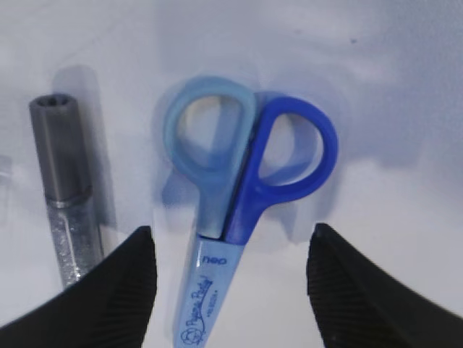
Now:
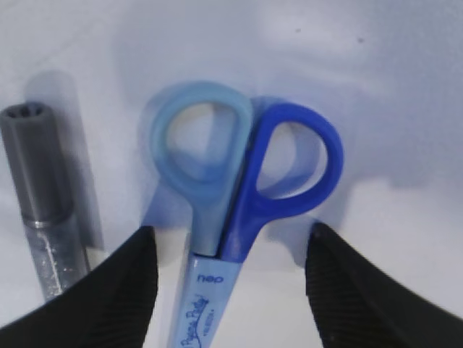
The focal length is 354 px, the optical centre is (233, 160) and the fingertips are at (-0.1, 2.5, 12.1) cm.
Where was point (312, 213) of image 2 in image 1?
[309, 198]
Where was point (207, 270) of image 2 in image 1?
[211, 251]
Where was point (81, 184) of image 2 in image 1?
[99, 169]
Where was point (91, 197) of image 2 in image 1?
[107, 181]
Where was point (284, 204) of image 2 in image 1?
[284, 190]
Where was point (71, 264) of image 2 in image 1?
[87, 242]
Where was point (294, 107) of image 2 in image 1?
[294, 100]
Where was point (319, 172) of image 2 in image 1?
[316, 161]
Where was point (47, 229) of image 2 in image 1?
[67, 209]
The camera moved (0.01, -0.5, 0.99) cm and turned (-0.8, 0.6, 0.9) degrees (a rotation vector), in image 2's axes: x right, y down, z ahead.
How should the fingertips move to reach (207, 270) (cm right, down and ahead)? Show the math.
Match in image 1: (211, 251)
Lens distortion: small
With the camera's turn undone = (211, 251) rotated by (0.8, -0.6, -0.9) degrees = (209, 246)
Disparity in y = 246 - 270 = -24 px
Pixels from centre = 246 - 160 = 86 px
Depth = (focal length * move down - pixels from centre * move ahead) / disparity = (354 * (-0.5) - 86 * 0.99) / (-24) = (-177 - 85.14) / (-24) = -262.14 / (-24) = 10.9 cm
Right of the camera = (x - centre x) * depth / focal length = (207 - 233) * 10.9 / 354 = -0.8 cm
Down from the camera = (y - centre y) * depth / focal length = (270 - 160) * 10.9 / 354 = 3.4 cm
Offset = (right, down, depth) - fingertips = (-0.8, 3.4, 10.9) - (-0.1, 2.5, 12.1) = (-0.7, 0.9, -1.2) cm
If I closed now, would that point be between the fingertips? yes
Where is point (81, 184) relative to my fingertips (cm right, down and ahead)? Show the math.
Match in image 1: (99, 169)
Lens distortion: small
With the camera's turn undone = (99, 169) rotated by (0.8, -0.6, -0.9) degrees = (95, 166)
Disparity in y = 166 - 184 = -18 px
Pixels from centre = 166 - 160 = 6 px
Depth = (focal length * move down - pixels from centre * move ahead) / disparity = (354 * (-0.5) - 6 * 0.99) / (-18) = (-177 - 5.94) / (-18) = -182.94 / (-18) = 10.2 cm
Right of the camera = (x - centre x) * depth / focal length = (81 - 233) * 10.2 / 354 = -4.4 cm
Down from the camera = (y - centre y) * depth / focal length = (184 - 160) * 10.2 / 354 = 0.7 cm
Offset = (right, down, depth) - fingertips = (-4.4, 0.7, 10.2) - (-0.1, 2.5, 12.1) = (-4.3, -1.8, -1.9) cm
If I closed now, would that point be between the fingertips? no
